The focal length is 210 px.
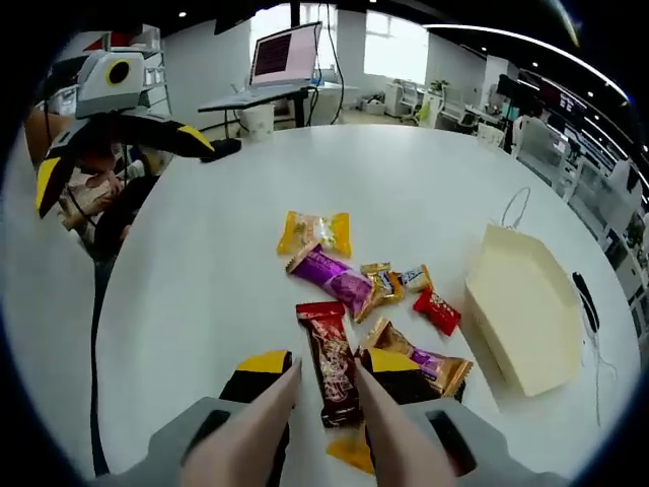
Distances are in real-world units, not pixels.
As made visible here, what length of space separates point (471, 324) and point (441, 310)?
41 millimetres

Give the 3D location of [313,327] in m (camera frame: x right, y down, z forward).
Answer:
(-0.011, 0.056, 0.150)

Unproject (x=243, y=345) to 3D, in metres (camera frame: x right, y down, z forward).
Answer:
(-0.067, 0.074, 0.149)

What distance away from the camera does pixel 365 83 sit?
3.571 m

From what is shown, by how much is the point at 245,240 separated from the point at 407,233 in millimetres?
182

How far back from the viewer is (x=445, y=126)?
9.042ft

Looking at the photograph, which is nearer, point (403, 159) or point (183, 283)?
point (183, 283)

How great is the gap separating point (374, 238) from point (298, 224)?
8.2 centimetres

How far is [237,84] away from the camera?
2.775m

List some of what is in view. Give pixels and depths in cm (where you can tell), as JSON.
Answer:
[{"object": "small red sweet", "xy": [436, 310], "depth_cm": 15.6}, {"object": "brown-and-purple packet", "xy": [424, 365]}, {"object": "shallow beige container", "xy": [527, 315]}, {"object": "red-brown wrapped bar", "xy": [330, 359], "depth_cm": 13.2}, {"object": "small gold-and-blue sweet", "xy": [395, 281], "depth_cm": 18.1}, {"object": "purple packet", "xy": [335, 279], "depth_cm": 17.1}]

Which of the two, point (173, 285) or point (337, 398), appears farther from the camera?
point (173, 285)

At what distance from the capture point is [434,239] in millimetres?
229

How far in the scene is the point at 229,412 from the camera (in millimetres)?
49

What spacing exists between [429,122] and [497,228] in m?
3.810

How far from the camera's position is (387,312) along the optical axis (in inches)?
6.63

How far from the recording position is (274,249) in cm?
21.7

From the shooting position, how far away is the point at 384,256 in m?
0.212

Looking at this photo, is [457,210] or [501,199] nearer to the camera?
[457,210]
